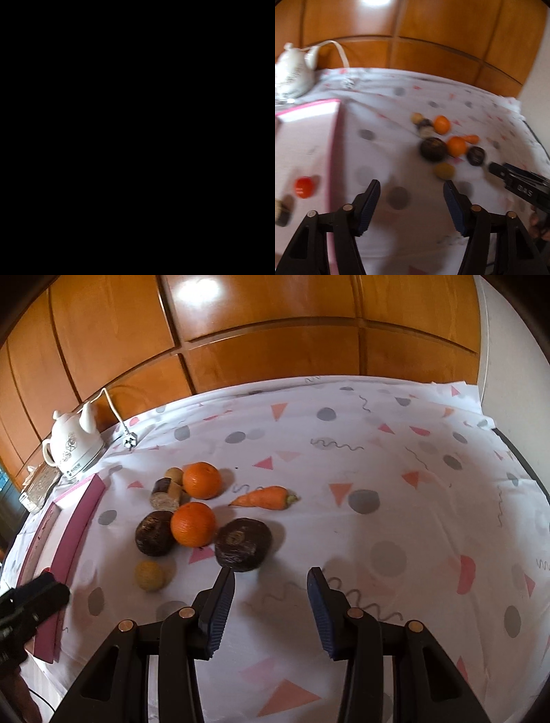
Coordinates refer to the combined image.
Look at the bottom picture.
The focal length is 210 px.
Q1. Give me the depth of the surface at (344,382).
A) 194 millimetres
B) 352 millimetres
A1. B) 352 millimetres

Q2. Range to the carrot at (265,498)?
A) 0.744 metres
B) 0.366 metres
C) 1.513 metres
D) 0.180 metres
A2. D) 0.180 metres

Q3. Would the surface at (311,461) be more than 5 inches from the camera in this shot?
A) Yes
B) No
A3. A) Yes

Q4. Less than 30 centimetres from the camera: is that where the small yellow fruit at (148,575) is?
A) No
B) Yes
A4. B) Yes

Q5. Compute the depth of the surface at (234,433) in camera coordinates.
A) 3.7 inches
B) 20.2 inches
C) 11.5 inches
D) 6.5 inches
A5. C) 11.5 inches

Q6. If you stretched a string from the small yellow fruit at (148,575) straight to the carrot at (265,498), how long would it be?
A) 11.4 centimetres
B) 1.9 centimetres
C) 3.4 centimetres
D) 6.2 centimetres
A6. A) 11.4 centimetres

